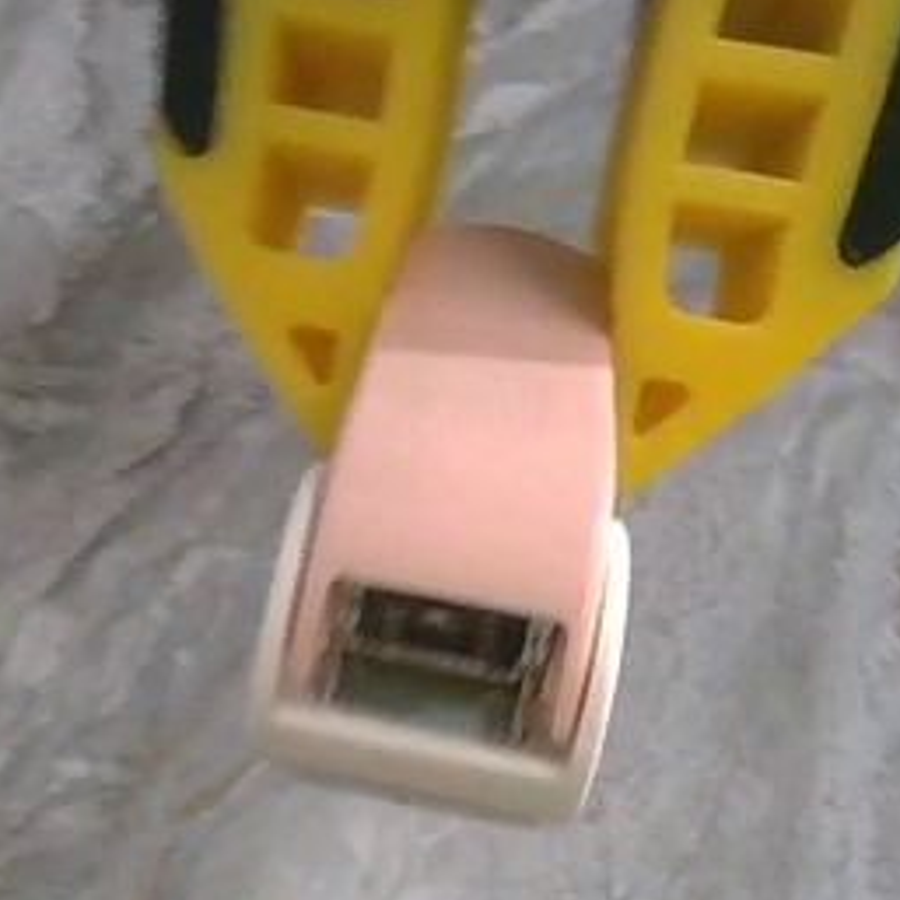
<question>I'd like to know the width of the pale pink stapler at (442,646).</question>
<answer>2.5 centimetres.</answer>
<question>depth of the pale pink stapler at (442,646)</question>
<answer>10.5 centimetres.</answer>
